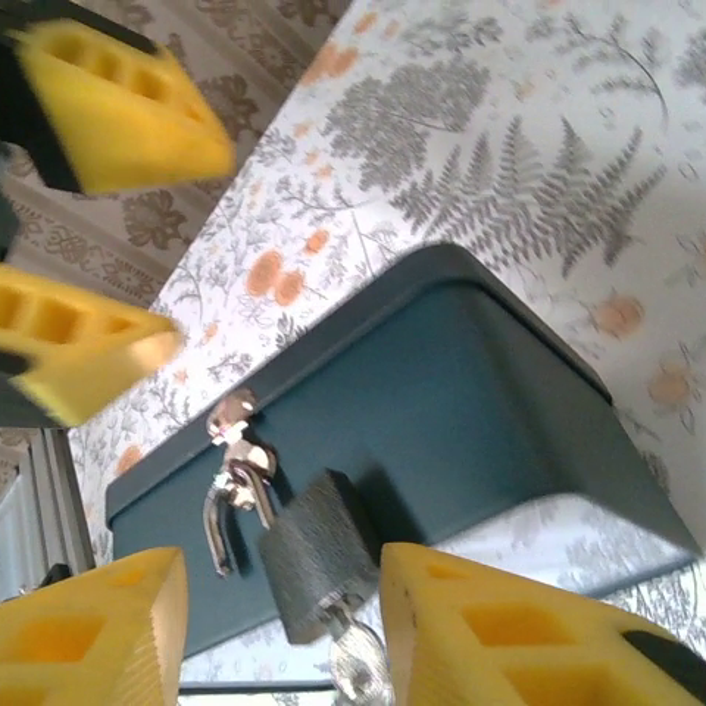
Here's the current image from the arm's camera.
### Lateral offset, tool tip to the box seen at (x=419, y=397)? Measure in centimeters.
3.5 centimeters to the right

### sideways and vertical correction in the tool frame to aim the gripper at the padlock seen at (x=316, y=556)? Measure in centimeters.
0.8 centimeters to the right, 2.6 centimeters down

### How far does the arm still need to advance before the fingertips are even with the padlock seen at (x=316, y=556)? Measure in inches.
1.1 inches

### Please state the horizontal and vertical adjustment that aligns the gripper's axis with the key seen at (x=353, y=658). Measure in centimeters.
1.5 centimeters to the right, 3.9 centimeters down

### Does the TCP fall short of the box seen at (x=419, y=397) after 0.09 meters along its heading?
No

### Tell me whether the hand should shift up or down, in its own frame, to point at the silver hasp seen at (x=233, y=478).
Down

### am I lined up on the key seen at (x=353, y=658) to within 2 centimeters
No

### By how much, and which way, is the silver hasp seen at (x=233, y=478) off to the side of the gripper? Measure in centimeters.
1.4 centimeters to the left

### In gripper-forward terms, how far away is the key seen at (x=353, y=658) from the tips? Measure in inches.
0.5 inches

